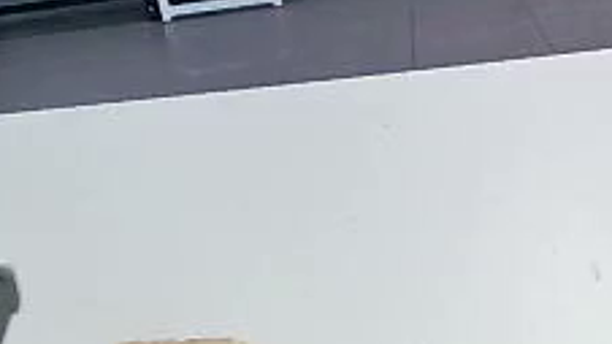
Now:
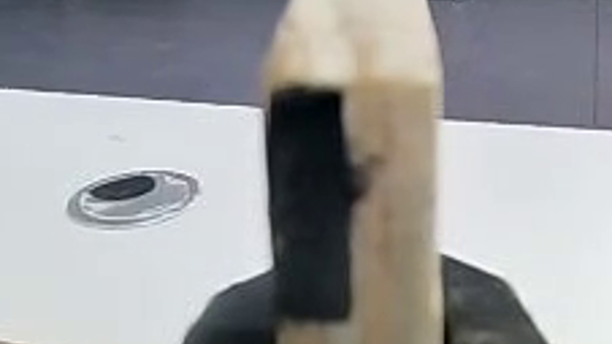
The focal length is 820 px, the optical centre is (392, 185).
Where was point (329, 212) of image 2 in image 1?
moved
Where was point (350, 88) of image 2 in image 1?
out of view
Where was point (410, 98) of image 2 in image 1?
moved
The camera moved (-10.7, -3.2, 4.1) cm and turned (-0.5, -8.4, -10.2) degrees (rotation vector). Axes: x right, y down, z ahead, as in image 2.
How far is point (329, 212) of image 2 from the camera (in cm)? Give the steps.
Same point in image 1: it moved, so can't triangulate
Depth by eye ≈ 6.0 cm
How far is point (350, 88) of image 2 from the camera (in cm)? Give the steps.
Same point in image 1: out of view, so can't triangulate
Depth by eye ≈ 5.8 cm
